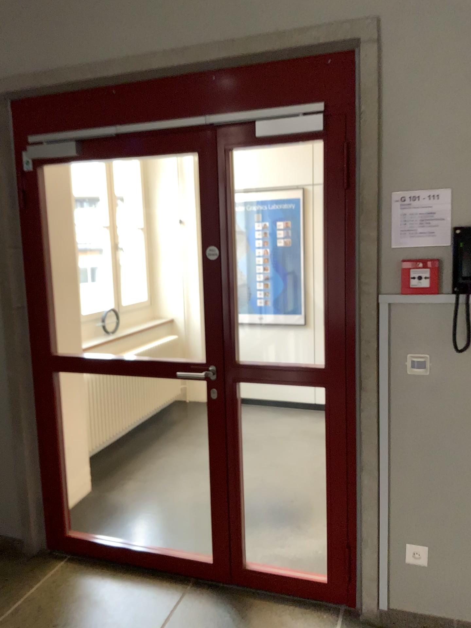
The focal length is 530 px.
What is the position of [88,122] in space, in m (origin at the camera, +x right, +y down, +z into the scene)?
(-0.69, -0.88, 2.50)

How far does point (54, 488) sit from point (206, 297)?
140cm

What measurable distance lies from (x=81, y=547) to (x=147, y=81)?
7.78ft

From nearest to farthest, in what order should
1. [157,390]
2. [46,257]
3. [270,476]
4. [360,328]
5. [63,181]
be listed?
[360,328], [46,257], [63,181], [270,476], [157,390]

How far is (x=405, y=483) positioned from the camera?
2189 mm

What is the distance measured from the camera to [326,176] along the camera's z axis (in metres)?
2.16

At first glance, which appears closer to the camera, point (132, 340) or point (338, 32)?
point (338, 32)

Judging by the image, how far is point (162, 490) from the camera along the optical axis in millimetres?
3508

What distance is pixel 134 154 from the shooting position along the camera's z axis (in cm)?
243

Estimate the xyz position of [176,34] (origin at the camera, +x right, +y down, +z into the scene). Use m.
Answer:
(-0.25, -1.16, 2.25)

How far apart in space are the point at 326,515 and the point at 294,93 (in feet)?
5.99

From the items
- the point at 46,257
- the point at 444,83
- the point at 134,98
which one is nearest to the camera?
the point at 444,83

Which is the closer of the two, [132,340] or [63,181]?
[63,181]

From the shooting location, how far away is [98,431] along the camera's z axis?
3.98m

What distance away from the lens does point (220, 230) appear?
2.35 meters

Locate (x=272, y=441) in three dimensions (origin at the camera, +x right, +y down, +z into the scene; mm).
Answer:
(312, 1108, 4344)

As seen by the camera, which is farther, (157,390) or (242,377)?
(157,390)

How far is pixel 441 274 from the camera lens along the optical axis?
2.02 meters

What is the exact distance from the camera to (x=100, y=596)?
2482 mm

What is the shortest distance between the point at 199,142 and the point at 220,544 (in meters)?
1.89

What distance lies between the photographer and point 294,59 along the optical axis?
2.14 metres

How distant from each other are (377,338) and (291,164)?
3.02 m

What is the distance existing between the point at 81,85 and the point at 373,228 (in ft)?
4.93
